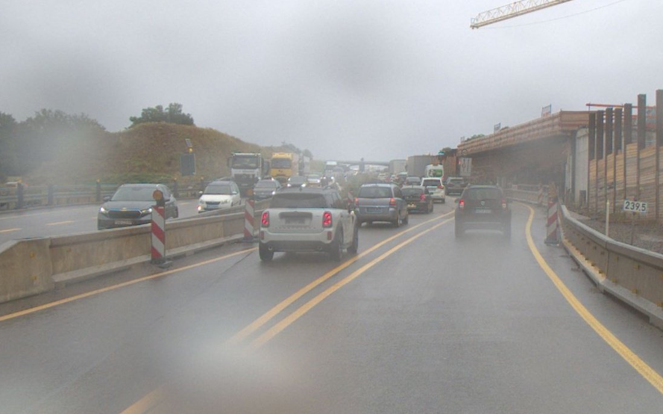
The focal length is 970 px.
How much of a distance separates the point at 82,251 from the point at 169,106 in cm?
429

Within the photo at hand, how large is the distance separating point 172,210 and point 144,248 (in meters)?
0.92

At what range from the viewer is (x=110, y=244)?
1817cm

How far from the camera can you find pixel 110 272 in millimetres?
18002

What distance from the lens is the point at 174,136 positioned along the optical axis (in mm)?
20226

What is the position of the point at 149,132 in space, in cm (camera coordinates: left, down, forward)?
(369, -144, 2013)

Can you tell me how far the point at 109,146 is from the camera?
19920 mm

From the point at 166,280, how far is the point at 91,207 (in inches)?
80.7

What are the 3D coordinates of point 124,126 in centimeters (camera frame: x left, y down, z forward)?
(416, -156, 2003)

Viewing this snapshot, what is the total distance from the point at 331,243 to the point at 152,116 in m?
4.43

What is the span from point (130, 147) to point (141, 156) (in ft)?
0.99

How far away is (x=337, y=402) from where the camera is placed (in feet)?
23.7

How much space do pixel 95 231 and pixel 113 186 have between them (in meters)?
0.92

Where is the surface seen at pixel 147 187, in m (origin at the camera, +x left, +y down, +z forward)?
(3.71, -0.38, 20.18)

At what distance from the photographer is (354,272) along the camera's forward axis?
18471 mm

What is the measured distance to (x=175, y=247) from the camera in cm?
2224

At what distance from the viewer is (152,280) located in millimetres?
20159

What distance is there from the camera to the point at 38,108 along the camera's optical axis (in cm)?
1157
